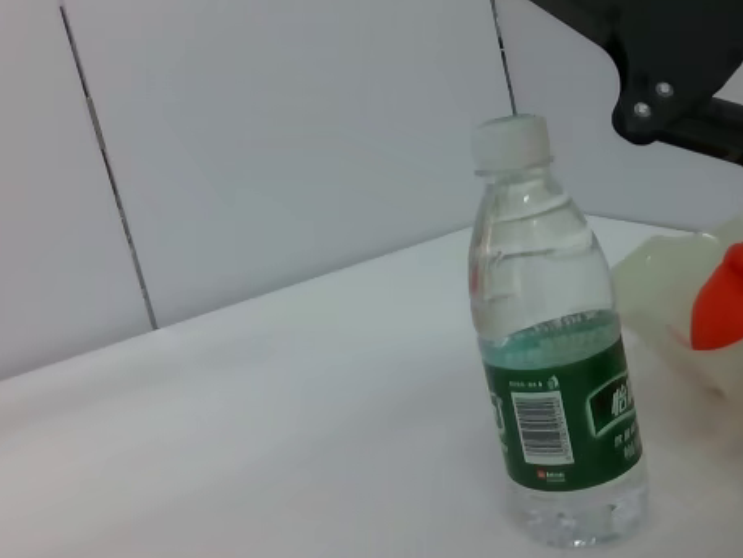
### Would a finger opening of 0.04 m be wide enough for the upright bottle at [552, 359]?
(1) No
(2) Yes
(1)

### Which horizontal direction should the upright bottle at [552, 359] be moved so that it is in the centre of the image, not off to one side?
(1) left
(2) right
(1)

